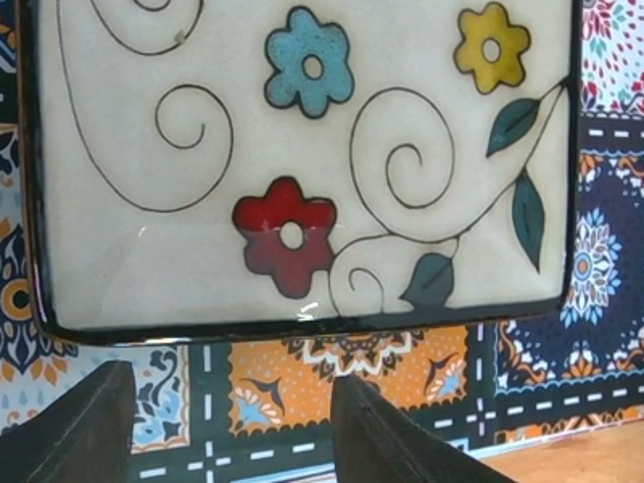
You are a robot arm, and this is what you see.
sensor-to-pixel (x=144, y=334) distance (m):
0.197
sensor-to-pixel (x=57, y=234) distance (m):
0.185
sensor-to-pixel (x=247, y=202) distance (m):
0.224
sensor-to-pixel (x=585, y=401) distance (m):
0.320
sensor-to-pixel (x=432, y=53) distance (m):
0.266
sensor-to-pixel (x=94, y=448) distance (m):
0.103
